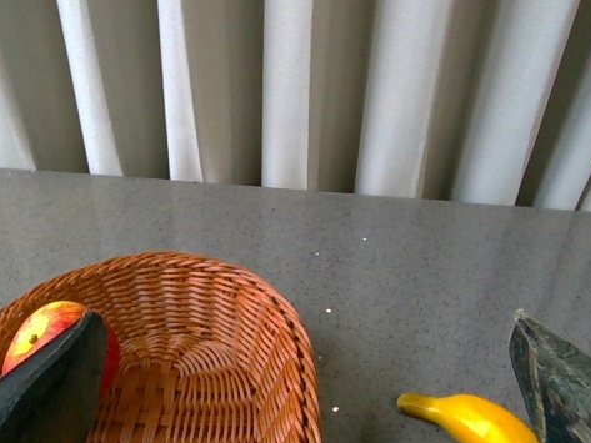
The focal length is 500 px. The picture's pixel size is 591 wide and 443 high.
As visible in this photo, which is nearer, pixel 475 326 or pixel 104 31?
pixel 475 326

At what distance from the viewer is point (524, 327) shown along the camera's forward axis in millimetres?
100

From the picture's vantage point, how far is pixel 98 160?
2.225 feet

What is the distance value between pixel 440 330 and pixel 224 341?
19.8 cm

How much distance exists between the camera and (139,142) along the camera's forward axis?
26.69 inches

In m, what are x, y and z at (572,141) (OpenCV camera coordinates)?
(0.338, -0.098, 0.633)

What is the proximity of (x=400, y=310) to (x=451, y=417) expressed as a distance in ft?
0.453

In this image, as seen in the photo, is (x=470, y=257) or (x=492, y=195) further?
(x=492, y=195)

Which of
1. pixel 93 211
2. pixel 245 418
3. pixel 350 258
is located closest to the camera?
pixel 245 418

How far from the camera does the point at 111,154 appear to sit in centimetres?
66.5

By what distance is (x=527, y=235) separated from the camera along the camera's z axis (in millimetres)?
612

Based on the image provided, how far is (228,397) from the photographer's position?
355mm

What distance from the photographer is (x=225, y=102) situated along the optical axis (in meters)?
0.625

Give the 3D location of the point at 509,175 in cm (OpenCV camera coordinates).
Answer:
(27.1, -5.9, 65.6)

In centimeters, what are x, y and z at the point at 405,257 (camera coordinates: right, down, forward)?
(12.0, 4.0, 55.7)

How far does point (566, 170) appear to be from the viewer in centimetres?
65.2

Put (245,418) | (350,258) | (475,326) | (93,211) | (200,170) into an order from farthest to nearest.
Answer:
1. (200,170)
2. (93,211)
3. (350,258)
4. (475,326)
5. (245,418)

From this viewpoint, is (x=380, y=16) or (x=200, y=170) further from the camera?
(x=200, y=170)

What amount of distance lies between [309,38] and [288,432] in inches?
16.91

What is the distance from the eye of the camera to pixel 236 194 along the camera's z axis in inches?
26.30

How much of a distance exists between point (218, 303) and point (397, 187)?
356 mm

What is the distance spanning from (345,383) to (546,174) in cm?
44.1

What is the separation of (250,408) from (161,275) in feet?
0.435
